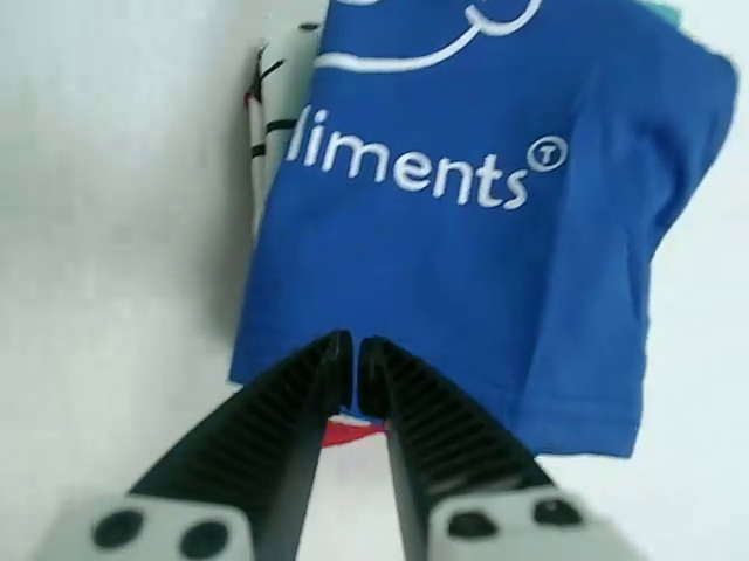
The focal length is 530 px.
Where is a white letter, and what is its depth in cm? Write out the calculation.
Location: (412, 168)
Edges: (412, 152), (412, 191)
Apparent span = 191 - 152 = 39 px
Actual span ≈ 1.4 cm
Depth = focal length * actual span / apparent span = 530 * 1.4 / 39 = 19.0 cm
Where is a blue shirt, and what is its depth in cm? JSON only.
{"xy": [485, 180], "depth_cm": 19.8}
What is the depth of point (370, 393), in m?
0.121
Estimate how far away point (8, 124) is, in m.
0.217
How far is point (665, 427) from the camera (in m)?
0.292
